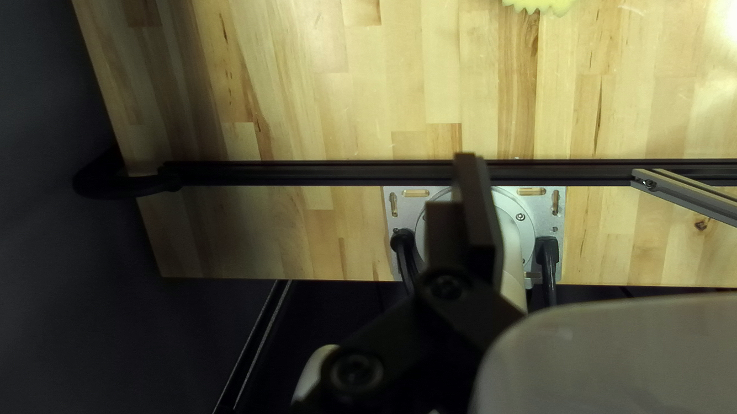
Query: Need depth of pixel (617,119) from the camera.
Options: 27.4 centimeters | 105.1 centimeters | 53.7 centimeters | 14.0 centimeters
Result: 53.7 centimeters
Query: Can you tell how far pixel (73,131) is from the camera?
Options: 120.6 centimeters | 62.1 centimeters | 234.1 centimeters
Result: 62.1 centimeters
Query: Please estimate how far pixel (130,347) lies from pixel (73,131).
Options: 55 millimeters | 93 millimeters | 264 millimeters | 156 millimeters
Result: 264 millimeters
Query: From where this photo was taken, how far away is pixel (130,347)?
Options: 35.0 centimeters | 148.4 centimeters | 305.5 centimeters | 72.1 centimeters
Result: 72.1 centimeters
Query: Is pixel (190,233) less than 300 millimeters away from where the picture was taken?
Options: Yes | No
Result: No
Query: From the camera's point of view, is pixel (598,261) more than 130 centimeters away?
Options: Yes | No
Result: No
